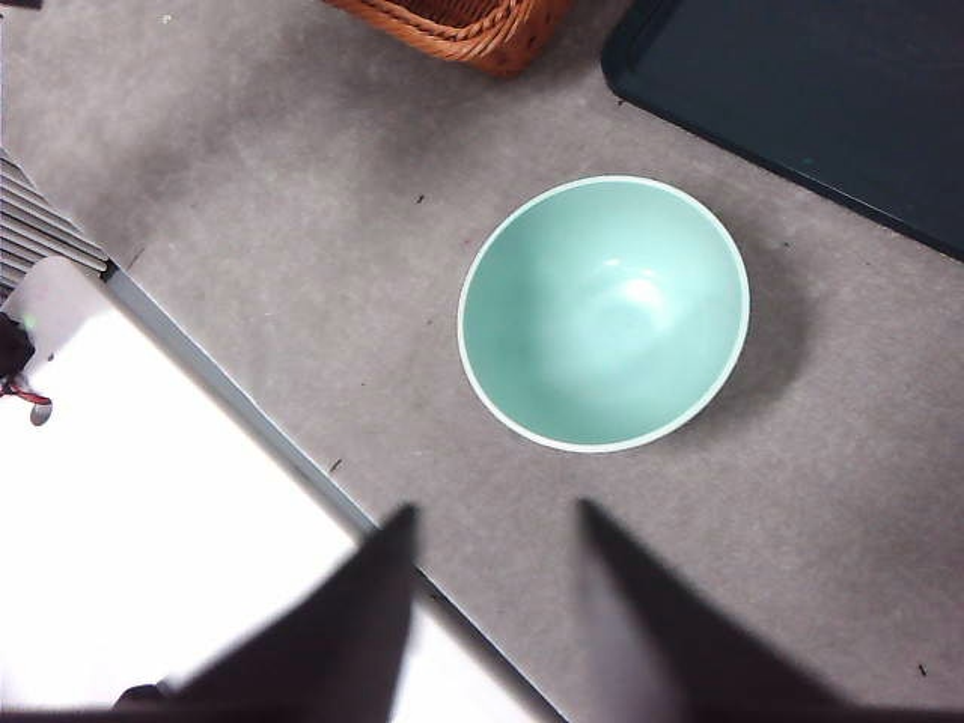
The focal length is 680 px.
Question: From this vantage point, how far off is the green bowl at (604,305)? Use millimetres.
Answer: 336 millimetres

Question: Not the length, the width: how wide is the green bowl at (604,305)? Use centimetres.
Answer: 12.2 centimetres

